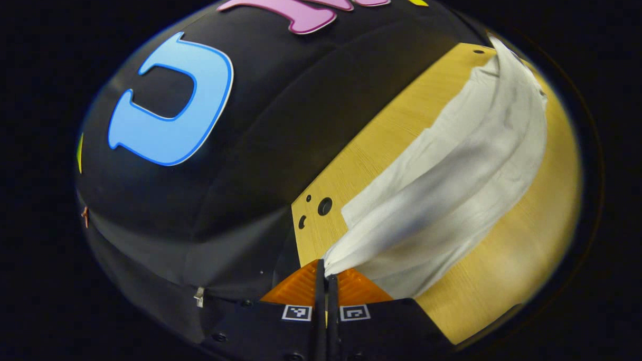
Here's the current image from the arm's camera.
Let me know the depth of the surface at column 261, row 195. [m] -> around 0.473 metres
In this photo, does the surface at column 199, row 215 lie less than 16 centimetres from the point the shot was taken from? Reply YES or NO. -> NO
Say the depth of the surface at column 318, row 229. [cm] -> around 40.8 centimetres
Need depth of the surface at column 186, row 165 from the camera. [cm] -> around 30.2 centimetres
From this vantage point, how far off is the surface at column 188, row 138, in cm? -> around 26.6 centimetres
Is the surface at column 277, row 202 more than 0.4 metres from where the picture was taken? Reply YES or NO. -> YES
